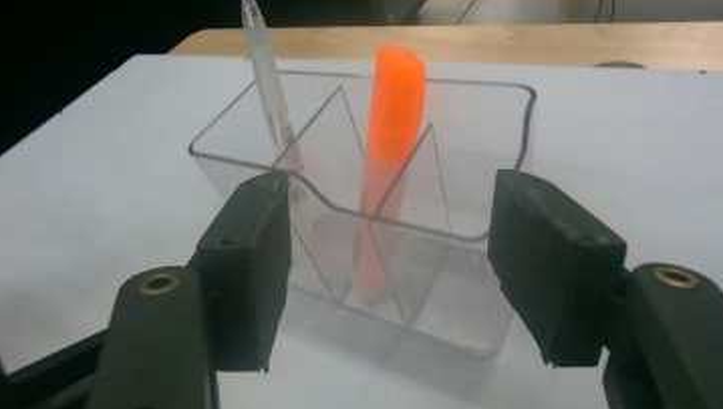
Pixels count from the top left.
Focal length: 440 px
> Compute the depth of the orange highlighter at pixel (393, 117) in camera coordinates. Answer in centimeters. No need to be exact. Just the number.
17
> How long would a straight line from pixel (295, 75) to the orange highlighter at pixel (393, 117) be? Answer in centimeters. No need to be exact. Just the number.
6
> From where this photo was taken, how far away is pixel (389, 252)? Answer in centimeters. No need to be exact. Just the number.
16
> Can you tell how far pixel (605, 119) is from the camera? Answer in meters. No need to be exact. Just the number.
0.28
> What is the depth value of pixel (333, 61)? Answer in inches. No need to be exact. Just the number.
17
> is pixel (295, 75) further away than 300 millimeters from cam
No.
